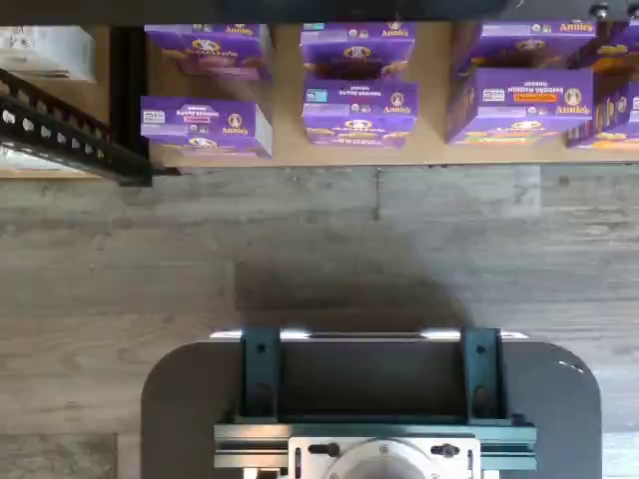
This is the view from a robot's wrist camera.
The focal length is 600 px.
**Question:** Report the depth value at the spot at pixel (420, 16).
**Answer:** The spot at pixel (420, 16) sits about 33.2 centimeters away.

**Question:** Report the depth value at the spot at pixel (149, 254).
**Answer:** The spot at pixel (149, 254) sits about 101.6 centimeters away.

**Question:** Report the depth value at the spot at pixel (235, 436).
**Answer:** The spot at pixel (235, 436) sits about 61.3 centimeters away.

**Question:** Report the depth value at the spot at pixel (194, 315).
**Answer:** The spot at pixel (194, 315) sits about 101.6 centimeters away.

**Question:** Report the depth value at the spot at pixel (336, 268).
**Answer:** The spot at pixel (336, 268) sits about 100.7 centimeters away.

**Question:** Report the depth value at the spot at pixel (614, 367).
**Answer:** The spot at pixel (614, 367) sits about 99.3 centimeters away.

